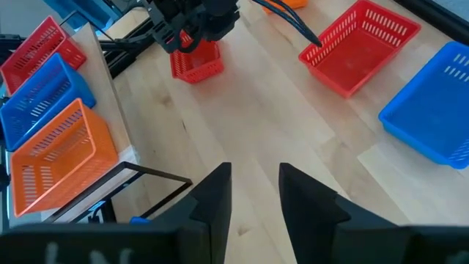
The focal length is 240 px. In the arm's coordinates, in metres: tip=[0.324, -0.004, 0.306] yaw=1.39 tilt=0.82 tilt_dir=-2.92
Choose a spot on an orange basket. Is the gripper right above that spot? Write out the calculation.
Orange basket: pixel (66, 157)
Going straight down, the gripper lands at: (316, 208)
Offset right in the image ≈ -0.390 m
Offset up in the image ≈ 0.084 m
Image right, in the arm's axes = (cos(yaw), sin(yaw)) = (cos(1.39), sin(1.39)) = (0.180, 0.984)
Image up, in the arm's axes = (-sin(yaw), cos(yaw)) = (-0.984, 0.180)
Move = offset right · image right + offset up · image up = -0.390 · (0.180, 0.984) + 0.084 · (-0.984, 0.180) = (-0.153, -0.369) m
Goal = tip + move = (0.324, -0.004) + (-0.153, -0.369) = (0.171, -0.373) m
Distance to move = √((-0.153)² + (-0.369)²) = 0.399 m
Lined up (within 0.02 m)? 0.399 ≥ 0.02, so no
